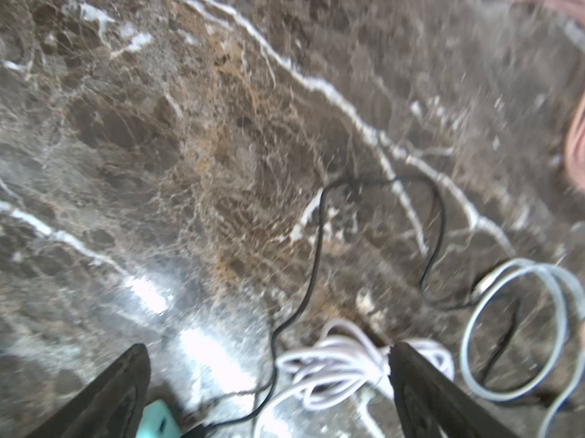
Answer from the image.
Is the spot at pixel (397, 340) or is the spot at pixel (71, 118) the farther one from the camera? the spot at pixel (397, 340)
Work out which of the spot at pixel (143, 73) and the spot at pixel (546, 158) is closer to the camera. the spot at pixel (143, 73)
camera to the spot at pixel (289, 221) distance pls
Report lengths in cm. 16.7 cm
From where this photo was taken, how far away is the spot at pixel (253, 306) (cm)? 16.2 cm
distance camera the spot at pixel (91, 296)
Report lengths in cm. 14.0 cm
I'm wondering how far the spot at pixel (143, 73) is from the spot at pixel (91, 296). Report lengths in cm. 13.5 cm
